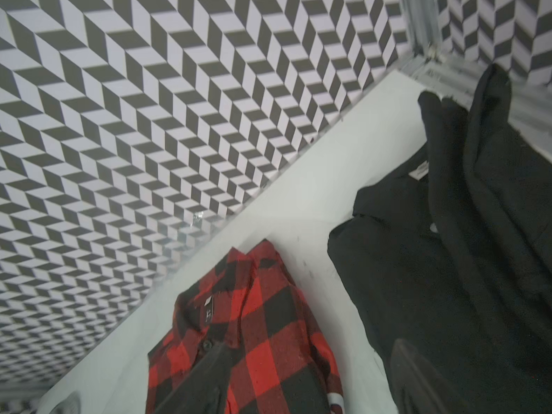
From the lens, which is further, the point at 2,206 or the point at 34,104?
the point at 2,206

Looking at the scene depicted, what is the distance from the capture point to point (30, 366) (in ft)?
2.014

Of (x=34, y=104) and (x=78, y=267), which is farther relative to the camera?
(x=78, y=267)

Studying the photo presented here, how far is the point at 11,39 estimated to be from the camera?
25.8 centimetres

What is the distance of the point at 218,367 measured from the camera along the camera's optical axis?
0.088m

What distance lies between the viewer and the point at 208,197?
17.95 inches

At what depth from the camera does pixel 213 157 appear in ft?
1.341

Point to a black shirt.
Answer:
(488,253)

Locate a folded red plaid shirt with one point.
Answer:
(252, 326)

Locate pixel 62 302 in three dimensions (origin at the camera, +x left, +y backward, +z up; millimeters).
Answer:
(466, -517, -195)

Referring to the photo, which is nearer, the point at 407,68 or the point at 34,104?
the point at 34,104

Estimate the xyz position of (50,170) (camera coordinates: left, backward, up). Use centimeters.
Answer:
(33.5, -35.5, 5.0)

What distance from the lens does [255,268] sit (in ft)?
1.044

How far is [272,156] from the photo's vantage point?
17.25 inches

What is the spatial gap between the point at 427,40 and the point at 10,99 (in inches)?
22.06

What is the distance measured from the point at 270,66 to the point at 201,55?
95 mm

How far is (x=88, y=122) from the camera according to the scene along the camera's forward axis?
32.9 centimetres

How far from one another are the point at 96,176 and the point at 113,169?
3.0 cm

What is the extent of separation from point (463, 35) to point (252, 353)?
46.7cm
